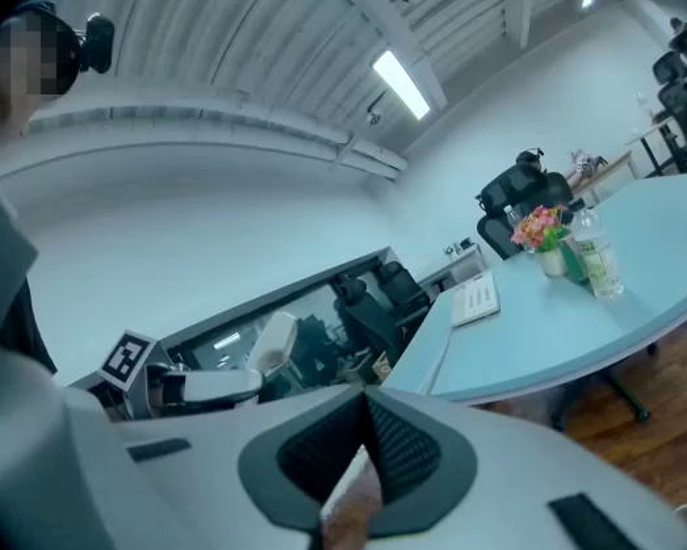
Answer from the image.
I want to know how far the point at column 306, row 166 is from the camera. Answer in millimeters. About 2574 mm.
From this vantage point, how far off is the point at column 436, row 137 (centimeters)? 261.3 cm.
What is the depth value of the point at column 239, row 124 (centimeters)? That's 131.7 cm.
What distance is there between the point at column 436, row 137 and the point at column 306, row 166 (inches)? ~82.1 in
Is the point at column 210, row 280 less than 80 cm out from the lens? No.
